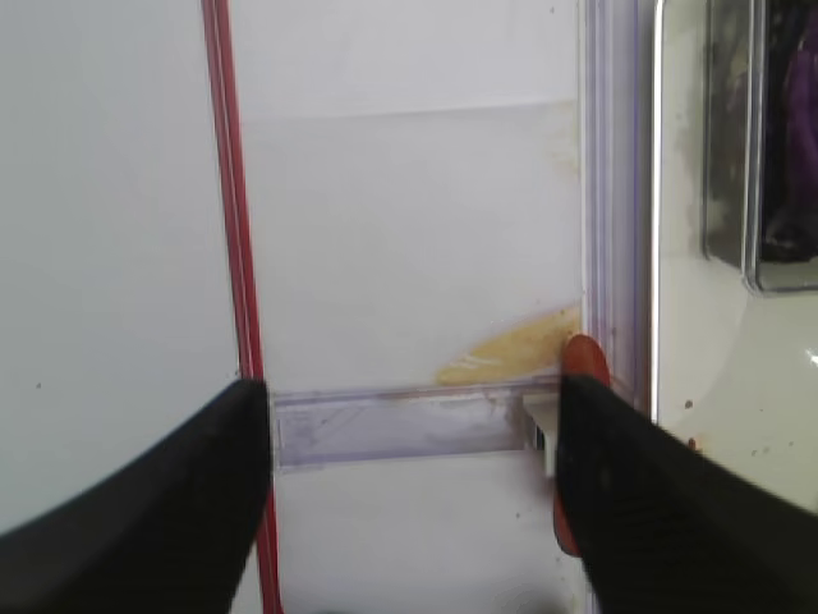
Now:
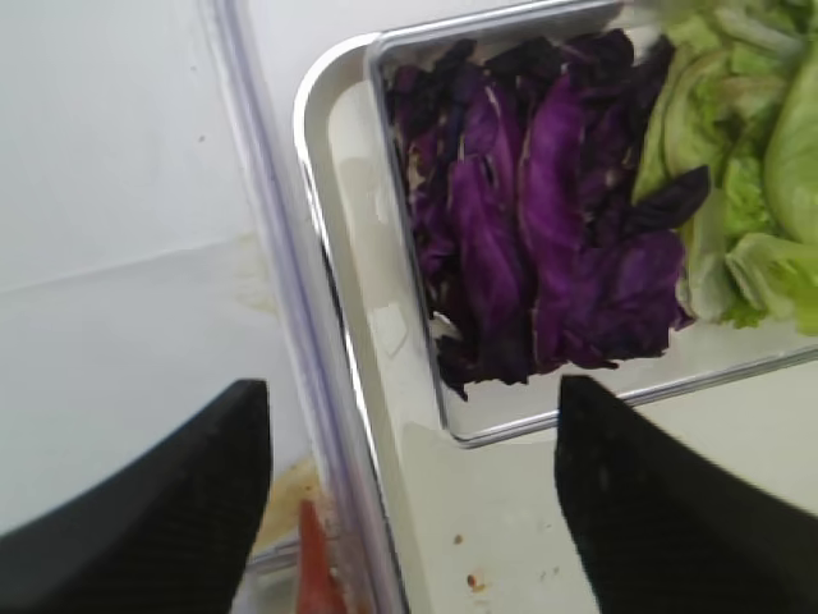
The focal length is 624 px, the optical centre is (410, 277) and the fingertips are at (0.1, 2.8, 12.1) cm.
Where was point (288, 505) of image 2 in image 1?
[551, 344]
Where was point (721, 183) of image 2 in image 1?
out of view
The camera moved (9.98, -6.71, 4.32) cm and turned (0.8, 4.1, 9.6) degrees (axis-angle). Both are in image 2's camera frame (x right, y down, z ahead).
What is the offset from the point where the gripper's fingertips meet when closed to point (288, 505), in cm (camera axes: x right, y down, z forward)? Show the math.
Match in image 1: (551, 344)
Lens distortion: small
Corrected for the turn = (551, 344) rotated by (-0.8, -4.1, -9.6) degrees = (515, 331)
Disparity in x = 515 - 288 = 227 px
Pixels from centre = 515 - 410 = 105 px
Depth = (focal length * move right - pixels from centre * move ahead) / disparity = (624 * 9.98 - 105 * 4.32) / 227 = (6227.52 - 453.6) / 227 = 5773.92 / 227 = 25.4 cm
Right of the camera = (x - centre x) * depth / focal length = (288 - 410) * 25.4 / 624 = -5.0 cm
Down from the camera = (y - centre y) * depth / focal length = (505 - 277) * 25.4 / 624 = 9.3 cm
From the fingertips = (right, down, depth) - fingertips = (-5.0, 9.3, 25.4) - (0.1, 2.8, 12.1) = (-5.1, 6.5, 13.3) cm
Between the fingers? no
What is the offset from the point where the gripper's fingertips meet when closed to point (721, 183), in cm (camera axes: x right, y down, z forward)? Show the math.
Match in image 1: out of view, so can't triangulate
Estimated depth ~ 23.7 cm
Right of the camera = (x - centre x) * depth / focal length = (721 - 410) * 23.7 / 624 = 11.8 cm
Down from the camera = (y - centre y) * depth / focal length = (183 - 277) * 23.7 / 624 = -3.6 cm
From the fingertips = (right, down, depth) - fingertips = (11.8, -3.6, 23.7) - (0.1, 2.8, 12.1) = (11.7, -6.4, 11.6) cm
Between the fingers? no
